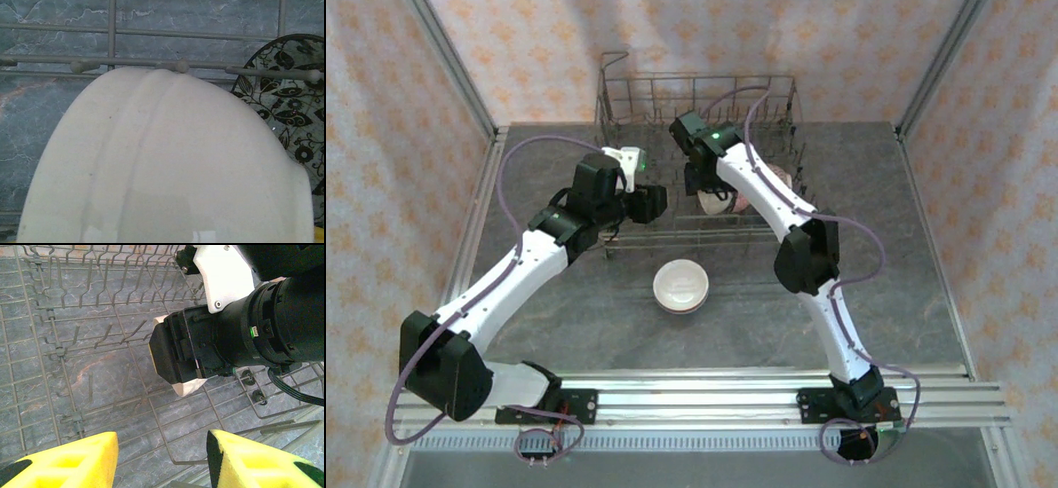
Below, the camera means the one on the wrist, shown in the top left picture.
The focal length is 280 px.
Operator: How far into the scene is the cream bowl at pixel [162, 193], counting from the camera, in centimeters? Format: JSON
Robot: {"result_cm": 6.0}
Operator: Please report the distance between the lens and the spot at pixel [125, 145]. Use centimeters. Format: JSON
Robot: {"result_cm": 6.5}
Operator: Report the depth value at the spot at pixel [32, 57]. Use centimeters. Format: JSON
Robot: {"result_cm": 20.7}
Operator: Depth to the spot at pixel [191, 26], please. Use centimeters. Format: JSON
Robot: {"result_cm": 21.2}
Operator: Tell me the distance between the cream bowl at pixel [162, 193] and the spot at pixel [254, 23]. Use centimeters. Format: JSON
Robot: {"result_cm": 19.3}
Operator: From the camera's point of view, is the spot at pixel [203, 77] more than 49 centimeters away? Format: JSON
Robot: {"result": false}
